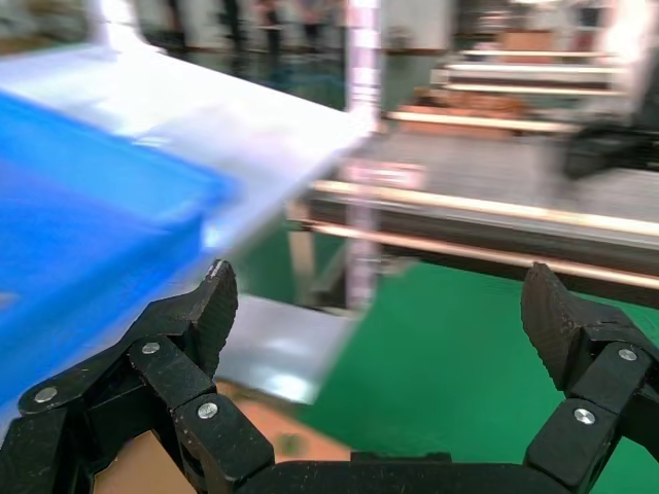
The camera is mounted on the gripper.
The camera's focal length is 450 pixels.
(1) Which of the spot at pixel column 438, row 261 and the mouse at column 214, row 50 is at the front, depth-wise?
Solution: I can't answer that: there isn't a mouse in the photo.
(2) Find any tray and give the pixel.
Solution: column 43, row 237
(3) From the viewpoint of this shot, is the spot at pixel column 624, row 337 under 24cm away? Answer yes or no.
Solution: Yes
